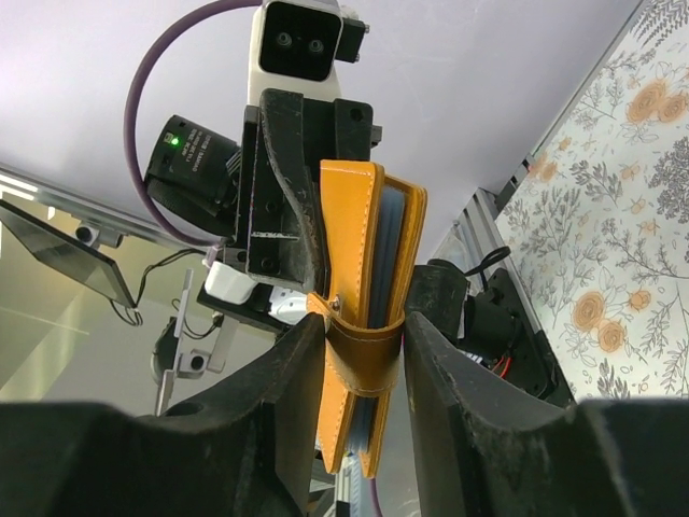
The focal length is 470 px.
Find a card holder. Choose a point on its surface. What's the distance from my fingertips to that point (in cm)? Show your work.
Where the fingertips would meet: at (363, 321), depth: about 14.9 cm
Card holder: at (363, 349), depth: about 14.1 cm
Ahead = object depth - fingertip depth = 14.1 - 14.9 = -0.8 cm
Right of the fingertips: about 0.0 cm
Down from the fingertips: about 0.8 cm
Distance = sqrt(ahead^2 + right^2 + down^2) = sqrt((-0.8)^2 + 0.0^2 + 0.8^2) = 1.1 cm
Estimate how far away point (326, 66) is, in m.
0.269
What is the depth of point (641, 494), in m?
0.029
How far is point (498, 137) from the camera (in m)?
0.714
